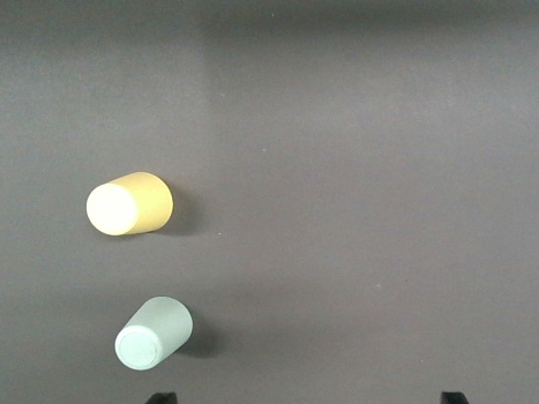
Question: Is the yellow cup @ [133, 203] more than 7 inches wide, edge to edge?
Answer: no

